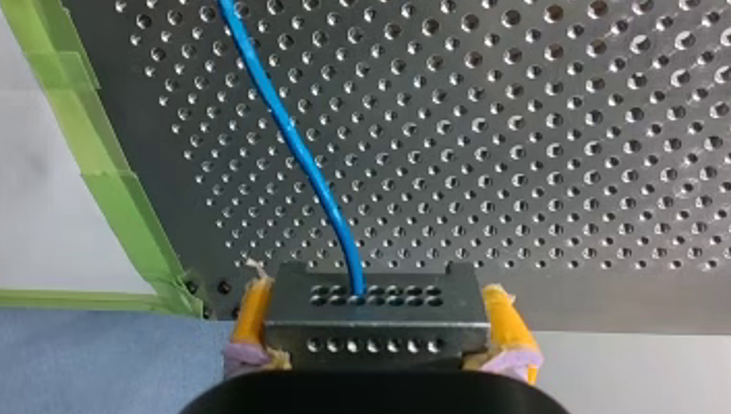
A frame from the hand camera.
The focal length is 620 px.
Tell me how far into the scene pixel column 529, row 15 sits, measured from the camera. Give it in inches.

12.0 inches

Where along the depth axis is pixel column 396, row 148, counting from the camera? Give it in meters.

0.373 meters

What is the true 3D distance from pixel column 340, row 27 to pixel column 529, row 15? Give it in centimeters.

9.6 centimeters

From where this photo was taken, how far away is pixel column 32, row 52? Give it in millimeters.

383 millimeters

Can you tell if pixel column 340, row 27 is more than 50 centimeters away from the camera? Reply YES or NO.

NO

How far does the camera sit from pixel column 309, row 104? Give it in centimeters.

36.9 centimeters

